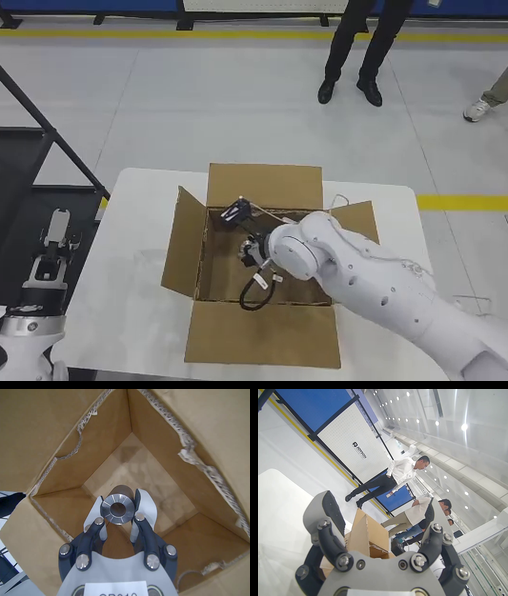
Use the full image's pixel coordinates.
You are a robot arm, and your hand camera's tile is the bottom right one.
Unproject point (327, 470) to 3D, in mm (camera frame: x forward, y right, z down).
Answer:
(1893, -1071, -426)

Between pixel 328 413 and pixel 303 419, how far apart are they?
506mm

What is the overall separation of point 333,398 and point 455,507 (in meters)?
7.25

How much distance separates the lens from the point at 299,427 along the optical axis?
1.83 meters

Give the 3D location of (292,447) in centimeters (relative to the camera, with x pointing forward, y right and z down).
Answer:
(141.6, -135.8, -66.5)

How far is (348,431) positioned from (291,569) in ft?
7.81

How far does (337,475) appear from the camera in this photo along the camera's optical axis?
6.885ft

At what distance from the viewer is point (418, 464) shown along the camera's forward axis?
6.682 ft

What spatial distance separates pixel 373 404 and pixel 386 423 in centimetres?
124.8

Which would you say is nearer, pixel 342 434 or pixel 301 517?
pixel 301 517

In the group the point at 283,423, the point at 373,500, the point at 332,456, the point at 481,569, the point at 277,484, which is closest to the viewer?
the point at 277,484

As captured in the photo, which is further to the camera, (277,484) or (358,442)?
(358,442)

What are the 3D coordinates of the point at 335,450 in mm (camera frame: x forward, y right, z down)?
(2250, -1094, -947)

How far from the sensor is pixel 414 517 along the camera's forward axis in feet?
6.94

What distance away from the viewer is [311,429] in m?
1.97

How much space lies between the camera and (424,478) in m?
6.54

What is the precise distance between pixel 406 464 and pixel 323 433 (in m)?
1.86

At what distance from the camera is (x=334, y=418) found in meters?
1.92

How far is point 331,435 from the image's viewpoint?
2.07 metres

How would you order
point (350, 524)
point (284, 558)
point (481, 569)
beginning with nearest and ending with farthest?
point (284, 558) < point (350, 524) < point (481, 569)

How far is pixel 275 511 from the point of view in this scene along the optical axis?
33.8 cm

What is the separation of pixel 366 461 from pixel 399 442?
443.6cm

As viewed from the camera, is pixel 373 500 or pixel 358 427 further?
pixel 373 500
